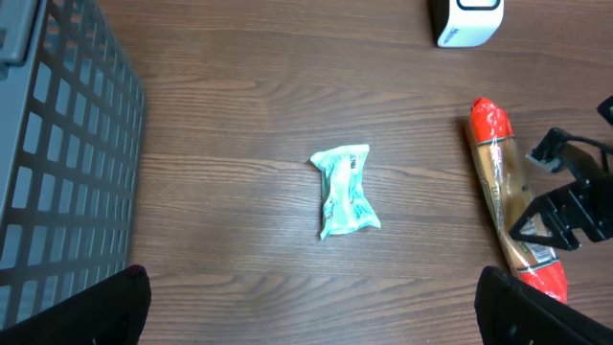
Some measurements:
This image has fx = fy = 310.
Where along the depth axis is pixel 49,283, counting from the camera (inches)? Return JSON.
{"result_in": 8.8}
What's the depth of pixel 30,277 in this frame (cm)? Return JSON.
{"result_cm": 20.4}
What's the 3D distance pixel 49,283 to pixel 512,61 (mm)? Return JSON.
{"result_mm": 681}
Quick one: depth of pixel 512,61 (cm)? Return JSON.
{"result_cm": 53.3}
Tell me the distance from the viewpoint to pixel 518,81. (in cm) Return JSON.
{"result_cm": 52.6}
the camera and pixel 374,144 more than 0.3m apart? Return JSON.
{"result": true}
